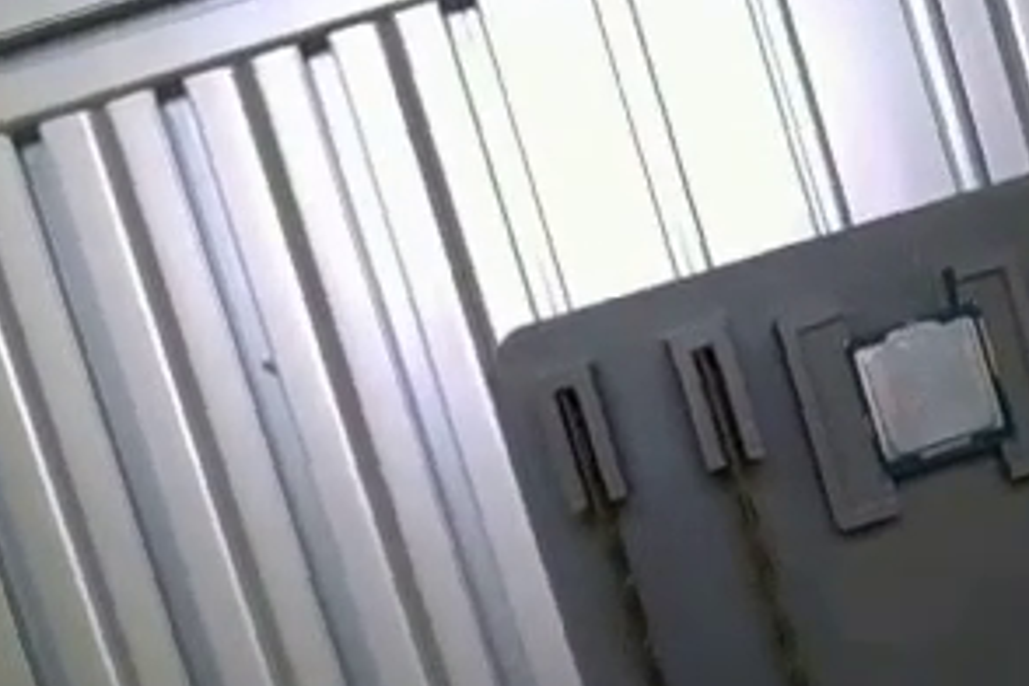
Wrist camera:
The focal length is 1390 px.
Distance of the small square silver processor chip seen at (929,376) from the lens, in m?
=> The distance from the camera to the small square silver processor chip seen at (929,376) comes out to 0.354 meters.
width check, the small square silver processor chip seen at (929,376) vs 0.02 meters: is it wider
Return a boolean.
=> true
